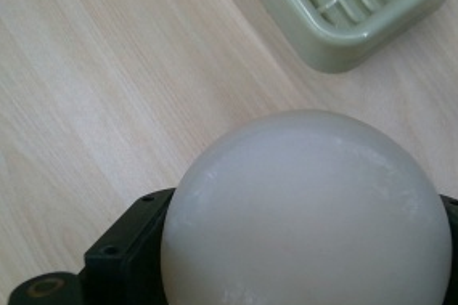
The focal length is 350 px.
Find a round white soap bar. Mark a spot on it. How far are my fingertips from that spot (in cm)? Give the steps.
Where the fingertips would meet: pixel (289, 204), depth ≈ 11.2 cm
Round white soap bar: pixel (307, 236), depth ≈ 7.2 cm
Forward = object depth - fingertip depth = 7.2 - 11.2 = -4.0 cm
Right of the fingertips ≈ 0.1 cm
Down from the fingertips ≈ 0.4 cm
Distance = √(forward² + right² + down²) = √((-4.0)² + 0.1² + 0.4²) = 4.0 cm
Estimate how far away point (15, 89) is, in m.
0.182
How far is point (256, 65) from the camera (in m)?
0.175
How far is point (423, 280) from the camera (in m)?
0.074
